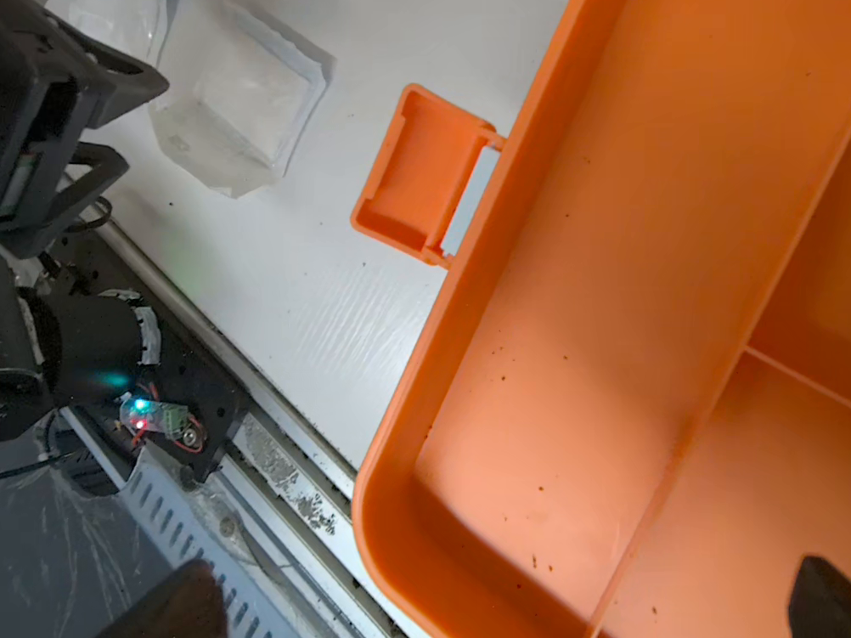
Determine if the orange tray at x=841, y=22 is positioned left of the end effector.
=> No.
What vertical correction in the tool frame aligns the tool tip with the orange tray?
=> Up 7.3 centimeters.
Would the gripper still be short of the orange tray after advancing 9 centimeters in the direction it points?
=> Yes.
